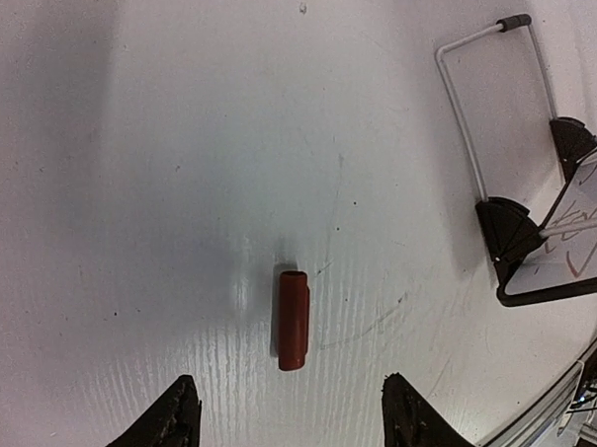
1. Between the spot at pixel (350, 55) and the spot at pixel (461, 288), which is further from where the shot was taken?
the spot at pixel (461, 288)
2. How far away from the viewer does the spot at pixel (118, 84) sit in cm?
10.2cm
3. What's the distance from my viewpoint to the spot at pixel (160, 143) in cm?
11.2cm
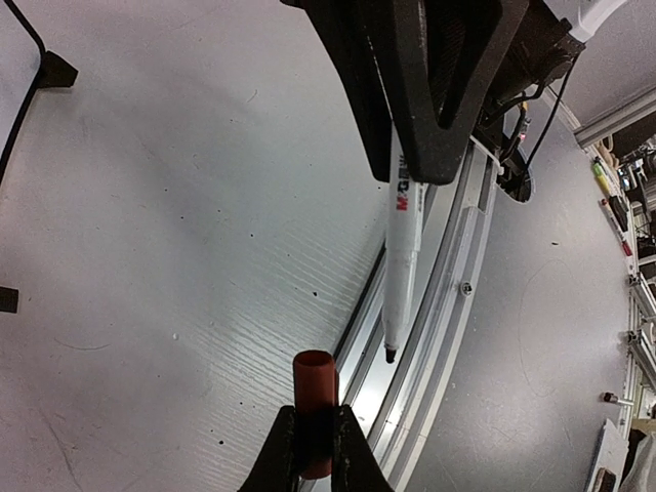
4. Between the spot at pixel (170, 280) and the spot at pixel (519, 98), which is further from where the shot was taken?
the spot at pixel (519, 98)
5. How far away from the viewer does the spot at pixel (121, 371) sit in cm?
16.7cm
6. What's the distance from my viewpoint to the spot at pixel (585, 113) in cm?
48.6cm
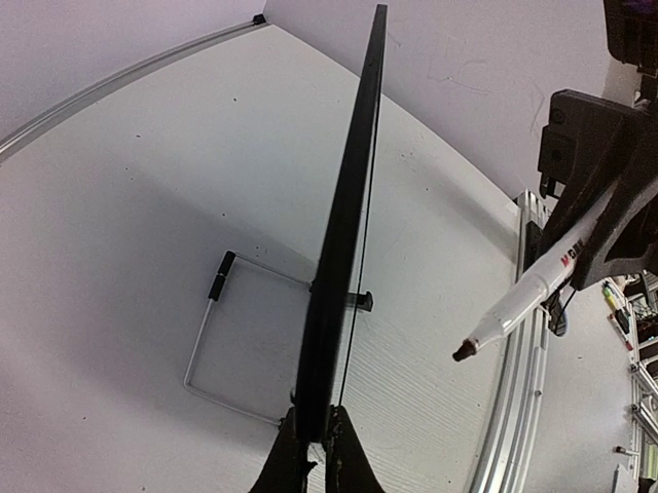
7. Between the spot at pixel (390, 308) and the spot at pixel (298, 21), which is further from where the shot was taken?
the spot at pixel (298, 21)
8. How far away from the viewer does the spot at pixel (491, 99) sit in cm?
61.8cm
9. What's the distance from my viewpoint to the spot at pixel (171, 49) in cm?
52.5cm
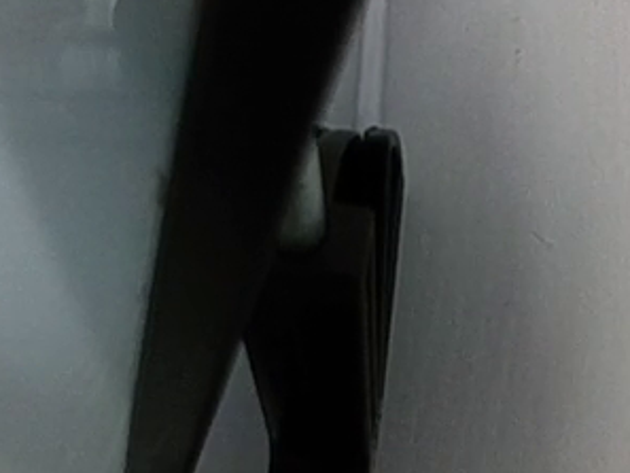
10. How far away from the viewer does the spot at pixel (578, 363) sit in cm?
10.9cm
11. What's the distance from my viewpoint to the spot at pixel (607, 62) in cm?
12.2cm
